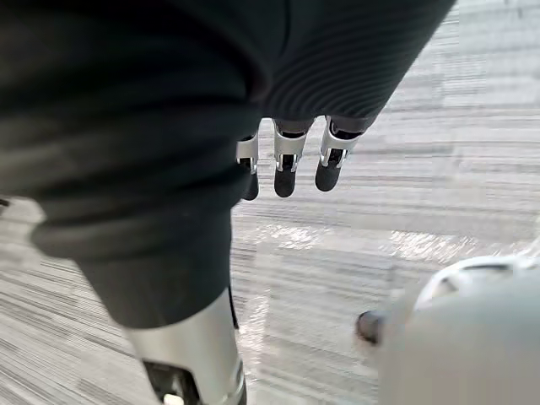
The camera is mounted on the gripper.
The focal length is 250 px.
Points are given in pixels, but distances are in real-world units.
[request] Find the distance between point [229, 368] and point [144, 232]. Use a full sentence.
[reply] Taking depth into account, point [229, 368] and point [144, 232] are 4.8 cm apart.
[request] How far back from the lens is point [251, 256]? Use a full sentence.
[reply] Point [251, 256] lies at roughly 62.3 cm from the camera.
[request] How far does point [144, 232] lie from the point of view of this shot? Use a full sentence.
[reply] The estimated depth of point [144, 232] from the camera is 5.3 cm.
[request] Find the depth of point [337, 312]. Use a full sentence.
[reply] Point [337, 312] appears at a camera distance of 52.5 cm.
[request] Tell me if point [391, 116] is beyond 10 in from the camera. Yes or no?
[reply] Yes
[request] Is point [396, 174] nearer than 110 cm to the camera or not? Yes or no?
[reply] Yes
